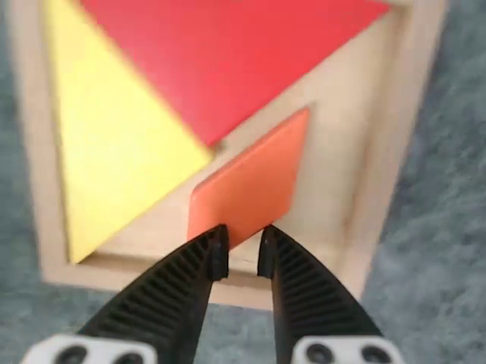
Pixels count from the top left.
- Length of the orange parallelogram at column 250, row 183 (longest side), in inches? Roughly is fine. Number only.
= 2
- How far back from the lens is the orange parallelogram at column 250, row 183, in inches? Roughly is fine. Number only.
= 5
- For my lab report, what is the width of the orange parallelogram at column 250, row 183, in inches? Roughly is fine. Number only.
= 1
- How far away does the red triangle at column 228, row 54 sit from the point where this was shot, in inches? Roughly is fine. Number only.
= 4
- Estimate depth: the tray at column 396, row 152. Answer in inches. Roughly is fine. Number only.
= 5
